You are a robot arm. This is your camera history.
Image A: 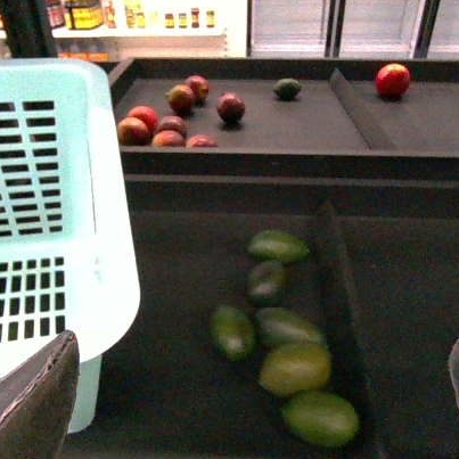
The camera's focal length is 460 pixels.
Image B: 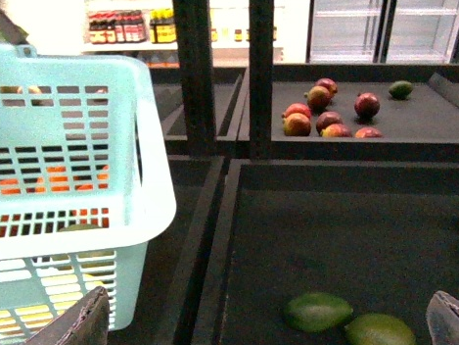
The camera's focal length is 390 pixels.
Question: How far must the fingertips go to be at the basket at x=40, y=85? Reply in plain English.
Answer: The basket at x=40, y=85 sits 43.2 centimeters from the gripper's fingertips.

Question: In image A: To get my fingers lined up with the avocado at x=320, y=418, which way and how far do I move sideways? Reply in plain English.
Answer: The off-center distance of the avocado at x=320, y=418 from the gripper centerline is 8.8 centimeters right.

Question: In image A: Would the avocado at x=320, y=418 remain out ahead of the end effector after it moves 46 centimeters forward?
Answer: no

